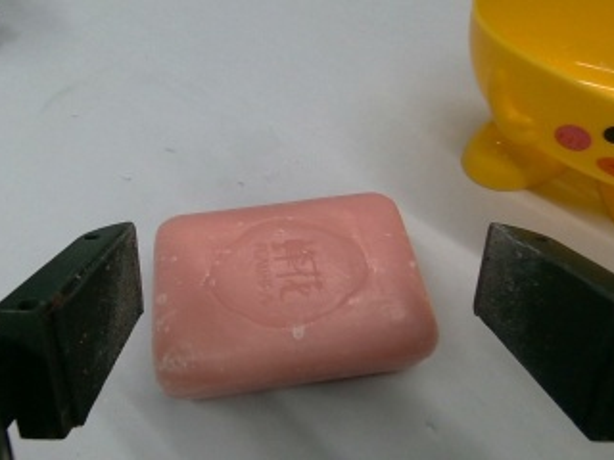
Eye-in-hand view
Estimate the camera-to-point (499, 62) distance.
13.3 centimeters

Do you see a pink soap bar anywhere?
yes

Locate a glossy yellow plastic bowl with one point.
(578, 87)

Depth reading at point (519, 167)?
16.5 centimeters

